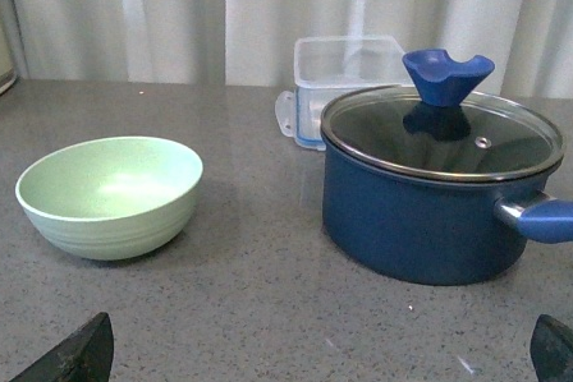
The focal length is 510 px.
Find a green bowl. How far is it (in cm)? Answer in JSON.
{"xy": [109, 199], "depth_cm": 42.8}
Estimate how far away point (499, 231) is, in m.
0.326
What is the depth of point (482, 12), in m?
0.659
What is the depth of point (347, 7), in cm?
69.0
